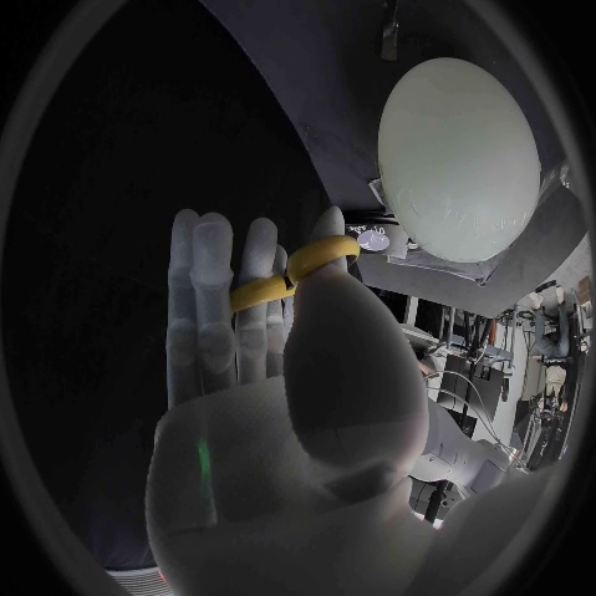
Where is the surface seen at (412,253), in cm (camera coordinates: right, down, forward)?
(30.7, -9.5, 38.2)

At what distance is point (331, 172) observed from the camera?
0.297 m

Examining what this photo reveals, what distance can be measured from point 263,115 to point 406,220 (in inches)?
9.31

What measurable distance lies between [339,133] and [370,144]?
5.2 centimetres

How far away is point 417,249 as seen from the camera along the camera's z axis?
0.360 metres

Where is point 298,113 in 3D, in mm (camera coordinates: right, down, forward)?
(2, -234, 204)

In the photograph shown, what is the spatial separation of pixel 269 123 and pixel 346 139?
0.127 metres

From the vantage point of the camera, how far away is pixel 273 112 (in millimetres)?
201

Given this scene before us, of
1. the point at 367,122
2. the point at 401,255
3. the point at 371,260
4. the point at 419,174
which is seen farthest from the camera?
the point at 371,260

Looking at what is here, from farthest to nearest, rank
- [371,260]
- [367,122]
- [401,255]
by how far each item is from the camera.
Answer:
[371,260], [401,255], [367,122]

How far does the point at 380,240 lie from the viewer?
1.305ft

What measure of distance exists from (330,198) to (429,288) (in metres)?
0.436

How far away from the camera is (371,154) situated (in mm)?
229

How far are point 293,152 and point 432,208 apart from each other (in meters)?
0.265

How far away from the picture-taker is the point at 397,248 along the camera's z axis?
392mm

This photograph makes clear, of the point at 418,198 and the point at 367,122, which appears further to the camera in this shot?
the point at 367,122

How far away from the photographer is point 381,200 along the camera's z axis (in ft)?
1.016

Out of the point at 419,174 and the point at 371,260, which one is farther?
the point at 371,260

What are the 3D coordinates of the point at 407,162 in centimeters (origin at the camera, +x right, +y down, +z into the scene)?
(8.6, -8.4, 9.8)

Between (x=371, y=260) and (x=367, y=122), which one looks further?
(x=371, y=260)

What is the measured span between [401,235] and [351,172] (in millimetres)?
178

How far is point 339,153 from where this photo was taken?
0.253 meters

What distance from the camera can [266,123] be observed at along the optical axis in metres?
0.207
